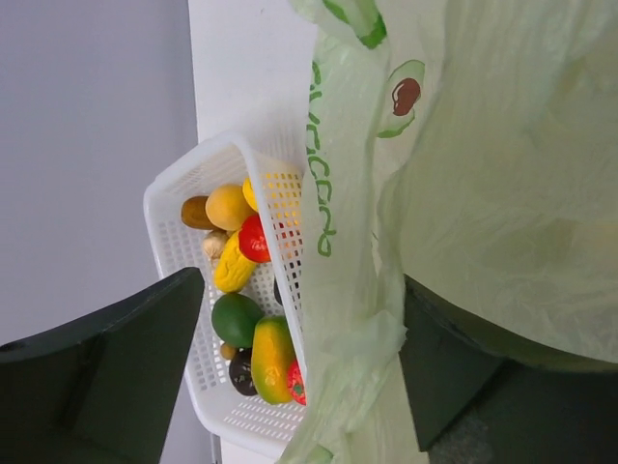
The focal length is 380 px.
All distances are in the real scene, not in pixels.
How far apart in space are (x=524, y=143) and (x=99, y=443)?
31.0 centimetres

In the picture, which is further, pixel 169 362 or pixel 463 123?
pixel 463 123

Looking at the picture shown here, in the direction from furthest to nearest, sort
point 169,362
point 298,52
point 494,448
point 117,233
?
1. point 117,233
2. point 298,52
3. point 169,362
4. point 494,448

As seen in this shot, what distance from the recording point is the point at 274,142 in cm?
48.2

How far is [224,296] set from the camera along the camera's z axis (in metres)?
0.53

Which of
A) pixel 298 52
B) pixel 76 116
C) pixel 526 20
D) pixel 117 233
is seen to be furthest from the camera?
pixel 117 233

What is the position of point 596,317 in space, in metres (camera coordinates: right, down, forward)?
(0.204, 0.057, 0.265)

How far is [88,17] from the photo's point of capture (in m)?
0.49

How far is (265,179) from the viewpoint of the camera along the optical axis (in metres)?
0.38

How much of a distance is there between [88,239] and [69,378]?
538 mm

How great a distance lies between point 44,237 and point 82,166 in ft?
0.35

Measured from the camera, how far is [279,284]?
0.35 metres

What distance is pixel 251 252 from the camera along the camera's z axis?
0.45 metres

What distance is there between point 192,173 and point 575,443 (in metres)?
0.46

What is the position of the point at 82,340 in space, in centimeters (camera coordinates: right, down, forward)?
(-4.7, 2.2, 7.8)

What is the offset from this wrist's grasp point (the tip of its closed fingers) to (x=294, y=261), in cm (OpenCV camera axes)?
(-0.7, 0.8, 24.0)

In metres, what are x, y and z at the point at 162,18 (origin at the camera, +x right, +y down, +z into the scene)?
(-0.217, -0.327, 0.566)

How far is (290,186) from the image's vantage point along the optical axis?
419 millimetres

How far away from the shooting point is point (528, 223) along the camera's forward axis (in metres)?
0.28

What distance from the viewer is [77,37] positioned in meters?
0.49

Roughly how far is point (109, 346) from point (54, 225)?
20.23 inches

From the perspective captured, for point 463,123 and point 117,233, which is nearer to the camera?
point 463,123

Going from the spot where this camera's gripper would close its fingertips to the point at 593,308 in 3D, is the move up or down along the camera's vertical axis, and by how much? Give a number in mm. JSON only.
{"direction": "down", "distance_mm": 34}

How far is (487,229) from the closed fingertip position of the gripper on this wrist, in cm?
19.9

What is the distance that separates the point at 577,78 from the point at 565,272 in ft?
0.45

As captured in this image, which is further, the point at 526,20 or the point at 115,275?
the point at 115,275

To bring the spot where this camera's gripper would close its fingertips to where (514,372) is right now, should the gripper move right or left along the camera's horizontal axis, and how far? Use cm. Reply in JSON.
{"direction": "right", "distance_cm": 3.8}
